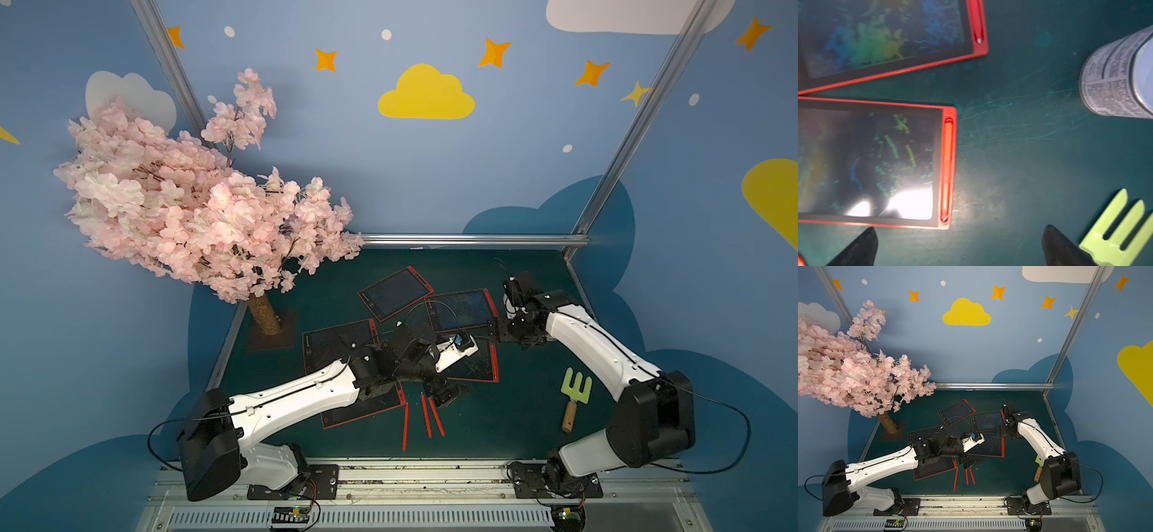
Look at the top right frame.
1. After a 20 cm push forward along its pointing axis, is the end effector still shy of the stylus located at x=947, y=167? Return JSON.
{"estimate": false}
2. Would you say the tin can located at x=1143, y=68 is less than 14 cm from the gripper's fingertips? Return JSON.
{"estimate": false}
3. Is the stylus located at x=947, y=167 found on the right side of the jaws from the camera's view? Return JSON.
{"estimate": false}
